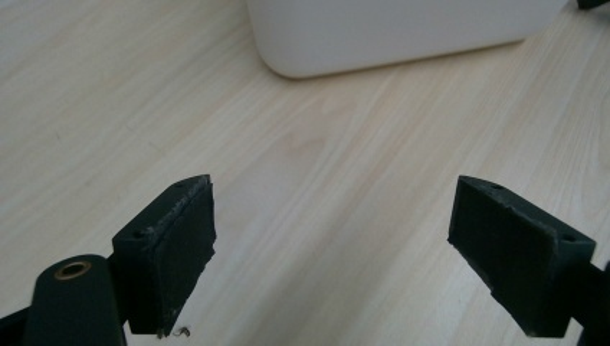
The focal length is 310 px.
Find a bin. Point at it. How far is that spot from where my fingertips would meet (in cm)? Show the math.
Where the fingertips would meet: pixel (331, 193), depth: about 11.4 cm
Bin: pixel (389, 33), depth: about 22.5 cm
Ahead = object depth - fingertip depth = 22.5 - 11.4 = 11.1 cm
Right of the fingertips: about 5.1 cm
Down from the fingertips: about -10.8 cm
Straight-line distance = sqrt(ahead^2 + right^2 + down^2) = sqrt(11.1^2 + 5.1^2 + (-10.8)^2) = 16.3 cm
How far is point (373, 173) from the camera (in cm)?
21.5
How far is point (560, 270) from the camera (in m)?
0.064
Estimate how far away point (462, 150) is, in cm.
22.1
